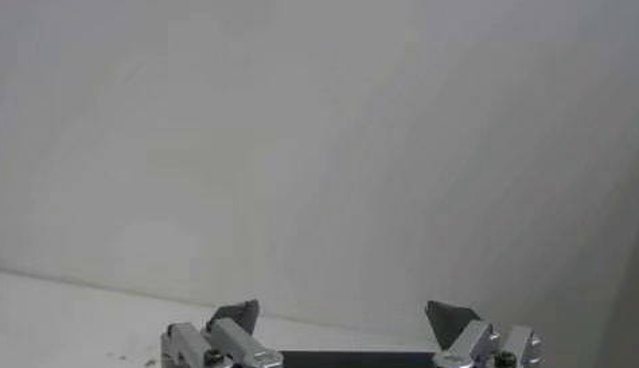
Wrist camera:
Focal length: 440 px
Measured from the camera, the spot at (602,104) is 0.528 meters away.
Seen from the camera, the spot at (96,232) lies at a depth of 0.598 meters.
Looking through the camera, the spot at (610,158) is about 0.536 meters away.
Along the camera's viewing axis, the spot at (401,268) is 0.576 meters out.
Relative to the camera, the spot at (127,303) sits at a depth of 0.566 meters.
